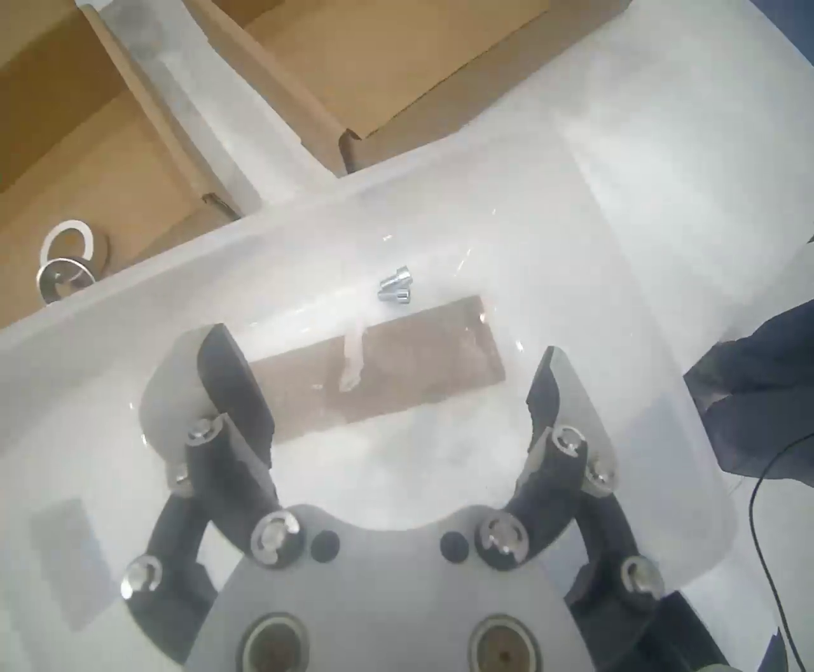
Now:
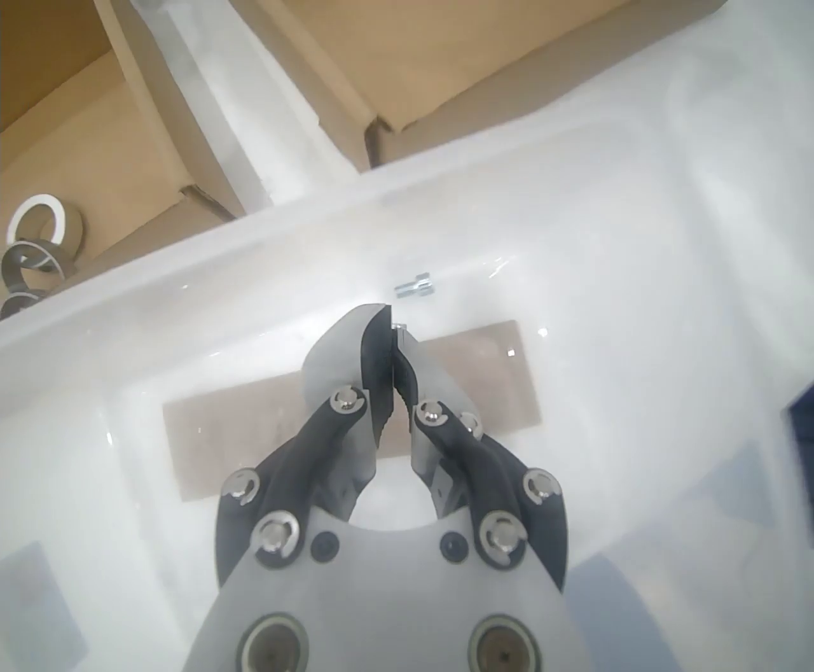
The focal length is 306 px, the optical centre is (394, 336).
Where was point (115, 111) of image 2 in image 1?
[125, 145]
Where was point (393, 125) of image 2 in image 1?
[359, 135]
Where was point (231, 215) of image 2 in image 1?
[237, 215]
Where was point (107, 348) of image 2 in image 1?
[137, 344]
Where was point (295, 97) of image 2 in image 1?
[279, 121]
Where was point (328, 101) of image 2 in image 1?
[307, 121]
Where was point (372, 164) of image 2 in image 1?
[347, 166]
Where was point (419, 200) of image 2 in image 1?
[389, 195]
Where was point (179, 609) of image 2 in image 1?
[215, 566]
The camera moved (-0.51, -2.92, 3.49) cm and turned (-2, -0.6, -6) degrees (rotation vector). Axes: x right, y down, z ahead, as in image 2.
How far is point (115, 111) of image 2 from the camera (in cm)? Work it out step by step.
Match in image 1: (125, 145)
Lens distortion: too large to triangulate
Depth ≈ 19.6 cm
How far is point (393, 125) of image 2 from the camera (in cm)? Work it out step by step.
Match in image 1: (359, 135)
Lens distortion: small
With the camera's turn undone = (359, 135) rotated by (2, 0.6, 6) degrees = (384, 117)
Parallax in x = 384 − 393 = -9 px, too small to triangulate
Depth ≈ 12.1 cm
